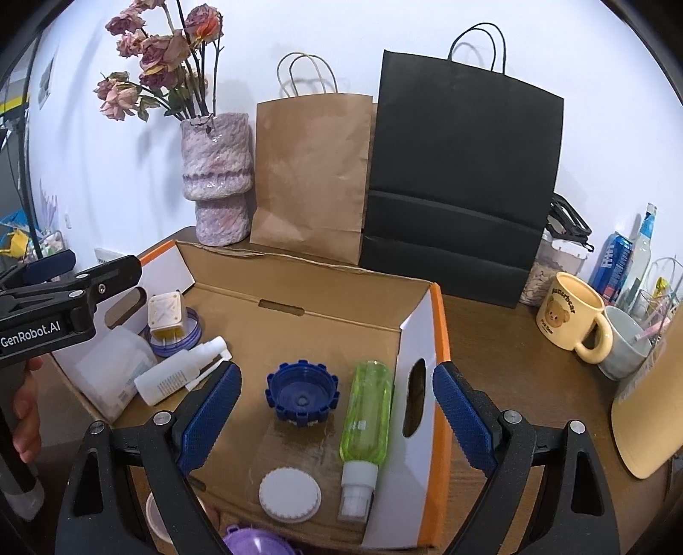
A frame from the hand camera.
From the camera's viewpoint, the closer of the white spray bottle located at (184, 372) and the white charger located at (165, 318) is the white spray bottle.
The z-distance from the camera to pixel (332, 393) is 17.5cm.
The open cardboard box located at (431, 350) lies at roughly 18.0cm from the camera.
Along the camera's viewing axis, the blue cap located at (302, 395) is 17.8cm out.
